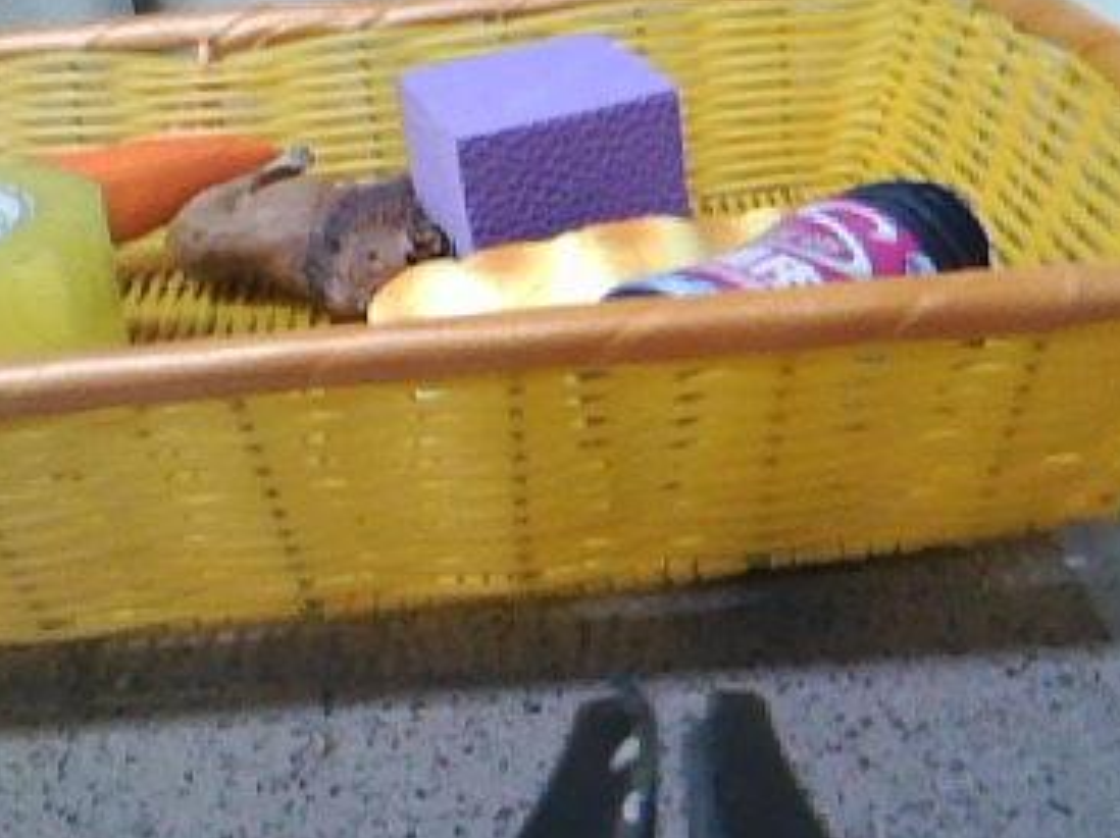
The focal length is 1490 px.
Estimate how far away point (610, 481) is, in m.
0.250
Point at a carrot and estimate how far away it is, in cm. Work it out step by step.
Position in the image: (157, 178)
Opposite edges: (155, 135), (170, 222)
Span in the image = √((170 − 155)² + (222 − 135)²) = 88 px
True span ≈ 2.6 cm
Depth = focal length × true span / span in the image = 1490 × 2.6 / 88 = 44.0 cm
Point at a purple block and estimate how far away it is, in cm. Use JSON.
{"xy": [543, 142], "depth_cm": 36.5}
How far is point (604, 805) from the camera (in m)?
0.094
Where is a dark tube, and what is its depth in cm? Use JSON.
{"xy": [803, 252], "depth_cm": 28.9}
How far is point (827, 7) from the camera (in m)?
0.468
